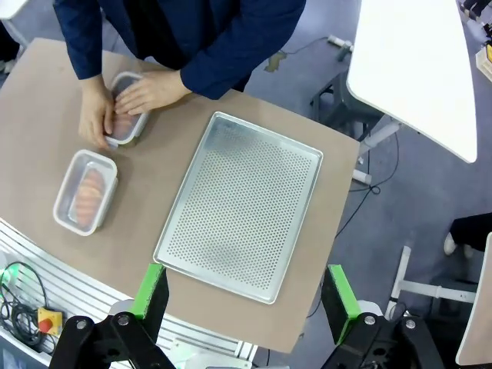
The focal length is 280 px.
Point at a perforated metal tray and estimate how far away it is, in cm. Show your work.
Pixel: (231, 230)
Endpoints: (212, 283), (270, 131)
Span in pixels = sqrt((270 - 212)**2 + (283 - 131)**2) = 163 px
Actual span ~ 40.6 cm
Distance from the camera = focal length * actual span / span in pixels = 280 * 40.6 / 163 = 69.7 cm
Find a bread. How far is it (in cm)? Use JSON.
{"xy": [89, 194], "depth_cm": 60.8}
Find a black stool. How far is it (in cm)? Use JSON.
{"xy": [347, 111], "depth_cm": 130.7}
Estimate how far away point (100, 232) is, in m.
0.62
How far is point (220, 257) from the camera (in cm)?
64.4
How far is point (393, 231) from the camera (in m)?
1.64
